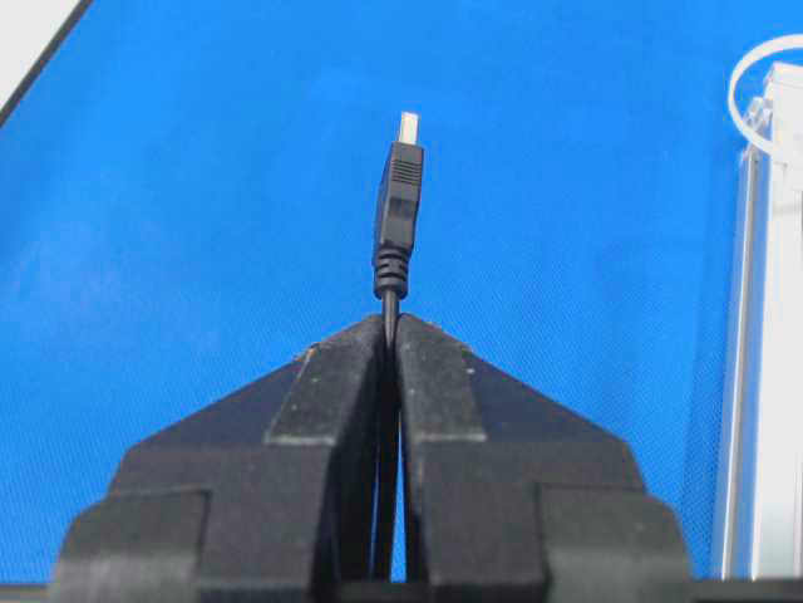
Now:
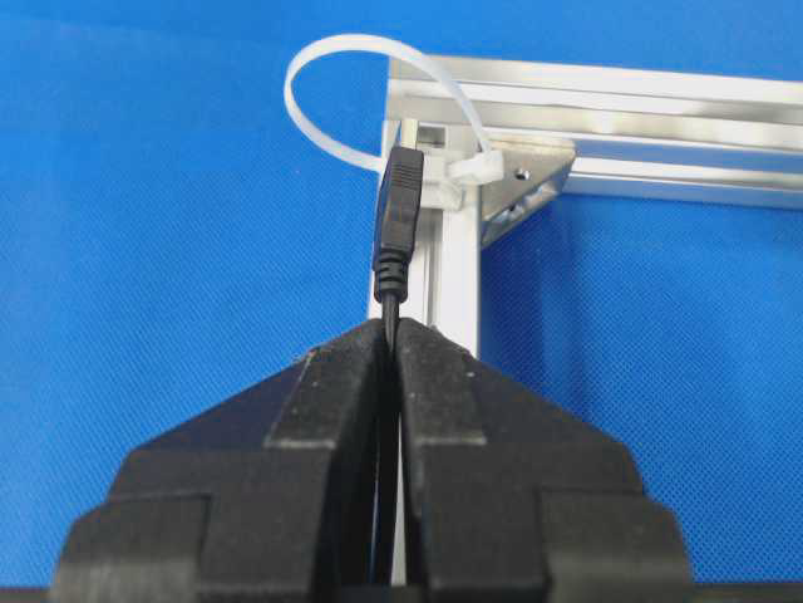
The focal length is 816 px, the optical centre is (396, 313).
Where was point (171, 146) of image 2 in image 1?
[557, 119]
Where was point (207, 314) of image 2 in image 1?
[590, 260]
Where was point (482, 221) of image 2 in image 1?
out of view
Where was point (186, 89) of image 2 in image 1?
[570, 74]
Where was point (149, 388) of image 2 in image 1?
[542, 310]
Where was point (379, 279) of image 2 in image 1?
moved
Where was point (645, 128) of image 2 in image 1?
out of view
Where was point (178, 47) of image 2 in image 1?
[563, 38]
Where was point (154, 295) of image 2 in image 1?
[545, 237]
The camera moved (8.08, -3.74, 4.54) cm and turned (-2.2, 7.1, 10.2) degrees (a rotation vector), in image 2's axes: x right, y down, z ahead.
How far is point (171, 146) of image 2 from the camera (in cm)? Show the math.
In image 1: (557, 119)
Lens distortion: small
Corrected for the turn = (557, 119) rotated by (2.2, -7.1, -10.2) degrees = (416, 72)
Shift in x = 416 − 171 = 245 px
Pixels from centre = 416 − 396 = 20 px
Depth = (focal length × move right − pixels from centre × move ahead) / shift = (816 × 8.08 − 20 × 4.54) / 245 = (6593.28 − 90.8) / 245 = 6502.48 / 245 = 26.5 cm
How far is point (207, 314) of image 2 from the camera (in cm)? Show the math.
In image 1: (590, 260)
Lens distortion: small
Corrected for the turn = (590, 260) rotated by (2.2, -7.1, -10.2) degrees = (472, 206)
Shift in x = 472 − 207 = 265 px
Pixels from centre = 472 − 396 = 76 px
Depth = (focal length × move right − pixels from centre × move ahead) / shift = (816 × 8.08 − 76 × 4.54) / 265 = (6593.28 − 345.04) / 265 = 6248.24 / 265 = 23.6 cm
